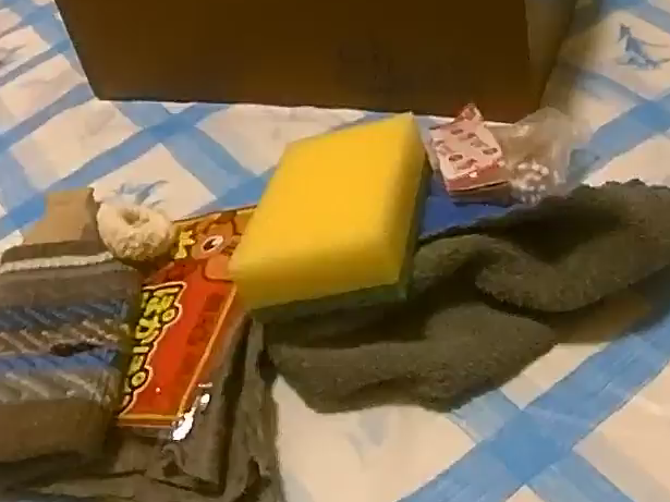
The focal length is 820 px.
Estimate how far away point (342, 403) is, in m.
0.362
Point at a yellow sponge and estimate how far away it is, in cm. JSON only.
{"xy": [328, 236], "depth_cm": 32.9}
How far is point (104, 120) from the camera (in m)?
0.570
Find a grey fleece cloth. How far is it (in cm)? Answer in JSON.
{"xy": [497, 291], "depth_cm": 35.1}
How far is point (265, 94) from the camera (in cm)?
52.7
